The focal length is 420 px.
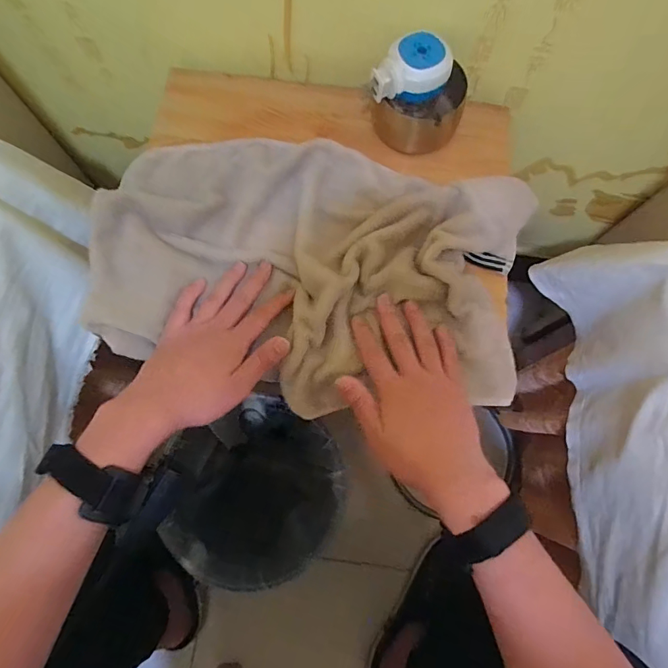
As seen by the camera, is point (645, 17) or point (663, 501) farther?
point (645, 17)

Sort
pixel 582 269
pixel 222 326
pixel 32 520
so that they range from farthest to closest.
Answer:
1. pixel 582 269
2. pixel 222 326
3. pixel 32 520

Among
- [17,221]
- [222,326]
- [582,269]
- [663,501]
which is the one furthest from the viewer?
[582,269]

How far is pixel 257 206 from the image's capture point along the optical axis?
1.410 ft

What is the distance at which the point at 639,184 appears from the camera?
593 millimetres

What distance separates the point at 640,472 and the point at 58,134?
0.920 metres

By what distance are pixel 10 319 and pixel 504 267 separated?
0.547 metres

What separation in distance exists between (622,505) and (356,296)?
38.2 cm

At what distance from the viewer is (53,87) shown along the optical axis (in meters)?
0.577

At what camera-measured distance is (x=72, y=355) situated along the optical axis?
1.809 feet

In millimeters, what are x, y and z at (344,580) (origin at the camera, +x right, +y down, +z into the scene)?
(20, 462, 784)

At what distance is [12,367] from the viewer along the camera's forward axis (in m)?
0.482

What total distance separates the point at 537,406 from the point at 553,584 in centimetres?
49.1

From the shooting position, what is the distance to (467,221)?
40.0 cm

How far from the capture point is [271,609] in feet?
2.547

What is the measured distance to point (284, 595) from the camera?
789mm

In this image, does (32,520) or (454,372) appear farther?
(454,372)

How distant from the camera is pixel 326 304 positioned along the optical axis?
0.381 meters

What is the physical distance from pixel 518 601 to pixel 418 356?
0.634ft

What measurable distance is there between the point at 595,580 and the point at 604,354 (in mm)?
270

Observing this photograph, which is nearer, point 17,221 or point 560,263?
point 17,221

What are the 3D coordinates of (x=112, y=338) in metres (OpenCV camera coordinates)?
(-0.204, 0.004, 0.385)

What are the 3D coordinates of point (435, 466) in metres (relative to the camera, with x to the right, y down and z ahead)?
(0.076, 0.099, 0.312)
